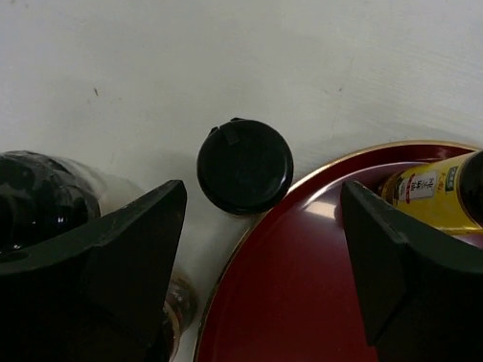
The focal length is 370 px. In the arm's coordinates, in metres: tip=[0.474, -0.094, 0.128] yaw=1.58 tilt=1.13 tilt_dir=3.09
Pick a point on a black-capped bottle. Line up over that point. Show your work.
Black-capped bottle: pixel (245, 167)
Where the gripper would land: (260, 191)
Error right in the picture ~ -0.006 m
Error up in the picture ~ 0.010 m
Picture right, in the arm's axes = (cos(yaw), sin(yaw)) = (cos(1.58), sin(1.58)) = (-0.009, 1.000)
Picture up, in the arm's axes = (-sin(yaw), cos(yaw)) = (-1.000, -0.009)
Move = error right * picture right + error up * picture up = -0.006 * (-0.009, 1.000) + 0.010 * (-1.000, -0.009) = (-0.010, -0.006) m
Goal = tip + move = (0.474, -0.094) + (-0.010, -0.006) = (0.464, -0.100) m
Length of the move = sqrt((-0.010)**2 + (-0.006)**2) = 0.012 m
Lined up already (within 0.02 m)? 0.012 < 0.02, so yes
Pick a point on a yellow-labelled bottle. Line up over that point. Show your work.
Yellow-labelled bottle: pixel (444, 195)
Where the gripper would land: (260, 191)
Error right in the picture ~ 0.087 m
Error up in the picture ~ 0.000 m
Picture right, in the arm's axes = (cos(yaw), sin(yaw)) = (cos(1.58), sin(1.58)) = (-0.009, 1.000)
Picture up, in the arm's axes = (-sin(yaw), cos(yaw)) = (-1.000, -0.009)
Move = error right * picture right + error up * picture up = 0.087 * (-0.009, 1.000) + 0.000 * (-1.000, -0.009) = (-0.001, 0.087) m
Goal = tip + move = (0.474, -0.094) + (-0.001, 0.087) = (0.473, -0.007) m
Length of the move = sqrt((-0.001)**2 + 0.087**2) = 0.087 m
Lined up already (within 0.02 m)? 0.087 >= 0.02, so no
